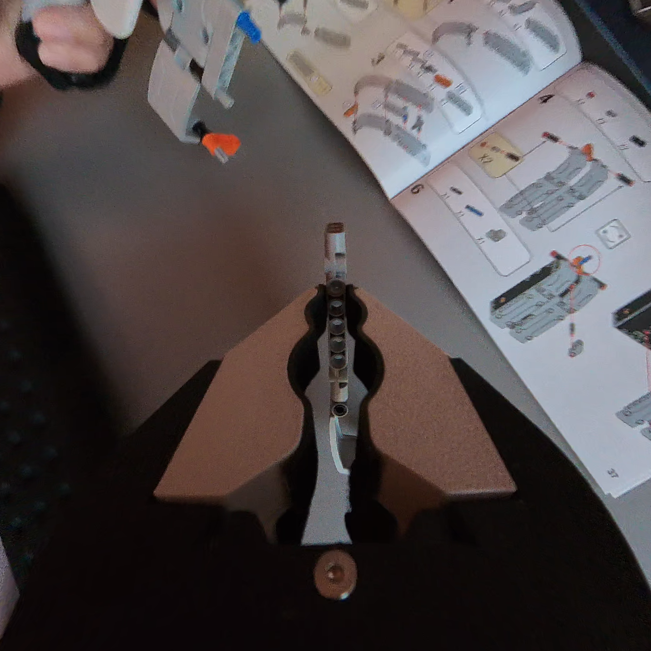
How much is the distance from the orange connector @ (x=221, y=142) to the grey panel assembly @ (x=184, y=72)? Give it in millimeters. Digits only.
38
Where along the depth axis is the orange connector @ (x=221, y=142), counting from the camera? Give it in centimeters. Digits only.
19.8
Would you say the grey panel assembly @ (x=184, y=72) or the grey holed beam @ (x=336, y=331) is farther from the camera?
grey panel assembly
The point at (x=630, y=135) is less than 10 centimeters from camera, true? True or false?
false
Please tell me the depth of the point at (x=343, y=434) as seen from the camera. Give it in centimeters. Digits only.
19.8
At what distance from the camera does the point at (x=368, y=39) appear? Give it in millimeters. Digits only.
213
